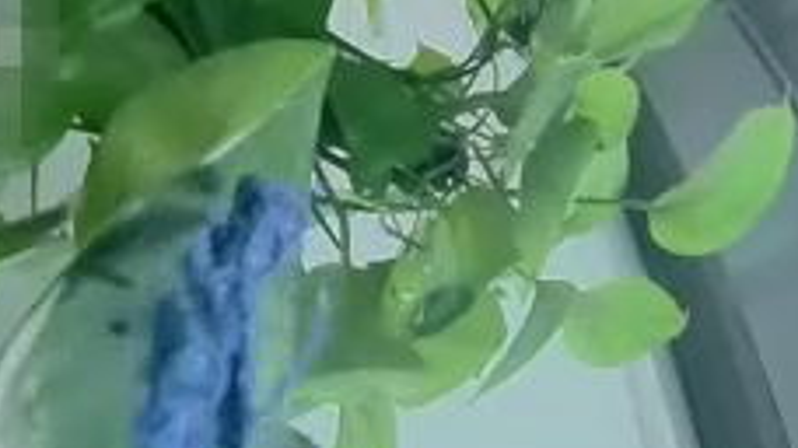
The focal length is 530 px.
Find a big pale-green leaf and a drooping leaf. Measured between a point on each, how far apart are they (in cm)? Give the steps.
Big pale-green leaf: pixel (733, 190), depth ≈ 41.2 cm
Drooping leaf: pixel (614, 320), depth ≈ 48.1 cm
Difference in the image plane ≈ 14.1 cm
Depth difference = 48.1 − 41.2 = 6.9 cm
Straight-line distance = √(difference in the image plane² + depth difference²) = √(14.1² + 6.9²) = 15.7 cm
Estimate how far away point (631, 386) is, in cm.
170.3
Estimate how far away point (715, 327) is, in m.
2.13
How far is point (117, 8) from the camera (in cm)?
19.1
